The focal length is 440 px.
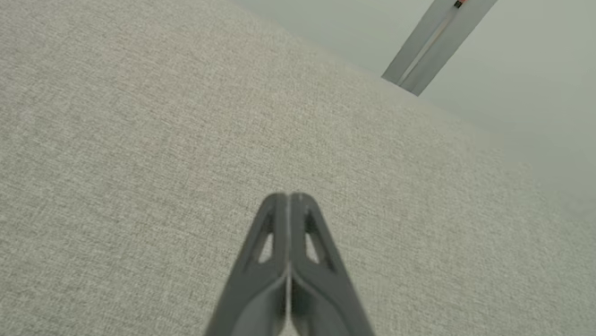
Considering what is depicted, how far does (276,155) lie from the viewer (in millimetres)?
275

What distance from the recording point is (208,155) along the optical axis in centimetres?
24.8

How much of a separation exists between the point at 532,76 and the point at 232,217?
0.689 m

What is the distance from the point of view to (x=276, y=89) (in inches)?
12.90

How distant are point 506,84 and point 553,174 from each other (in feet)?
1.039

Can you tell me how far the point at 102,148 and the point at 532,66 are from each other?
0.721 metres

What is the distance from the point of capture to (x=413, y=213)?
0.975 feet

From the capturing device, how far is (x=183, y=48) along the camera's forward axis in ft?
1.024

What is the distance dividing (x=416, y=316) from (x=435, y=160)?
160mm

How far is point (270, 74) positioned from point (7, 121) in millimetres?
188

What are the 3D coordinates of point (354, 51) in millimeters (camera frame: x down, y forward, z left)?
(-197, 755, -96)

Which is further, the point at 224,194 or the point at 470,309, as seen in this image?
the point at 470,309

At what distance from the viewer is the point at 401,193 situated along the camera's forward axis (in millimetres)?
305

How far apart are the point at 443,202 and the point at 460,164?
7.1 centimetres

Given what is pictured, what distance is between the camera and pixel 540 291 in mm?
302

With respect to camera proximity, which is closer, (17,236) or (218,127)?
(17,236)

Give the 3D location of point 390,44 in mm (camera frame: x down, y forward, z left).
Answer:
(-205, 742, -154)

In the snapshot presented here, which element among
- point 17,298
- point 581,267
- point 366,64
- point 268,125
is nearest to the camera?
point 17,298

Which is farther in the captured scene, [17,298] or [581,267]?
[581,267]

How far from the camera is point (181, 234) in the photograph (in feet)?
0.674

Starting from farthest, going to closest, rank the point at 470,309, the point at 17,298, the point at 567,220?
the point at 567,220 → the point at 470,309 → the point at 17,298

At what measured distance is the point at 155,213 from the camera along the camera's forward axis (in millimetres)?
207

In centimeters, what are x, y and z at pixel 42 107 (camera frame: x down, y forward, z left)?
(-3.1, 22.0, 13.2)
